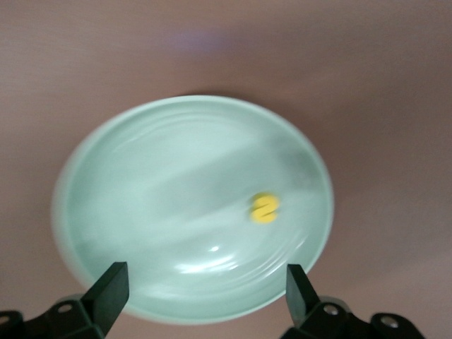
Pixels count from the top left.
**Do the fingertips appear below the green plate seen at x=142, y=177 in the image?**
yes

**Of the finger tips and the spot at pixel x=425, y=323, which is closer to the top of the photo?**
the finger tips

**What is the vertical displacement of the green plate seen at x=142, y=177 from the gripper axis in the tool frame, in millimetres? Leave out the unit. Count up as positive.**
50

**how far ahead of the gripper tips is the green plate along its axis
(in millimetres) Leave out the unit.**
44

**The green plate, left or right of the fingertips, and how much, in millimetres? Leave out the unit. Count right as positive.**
-52

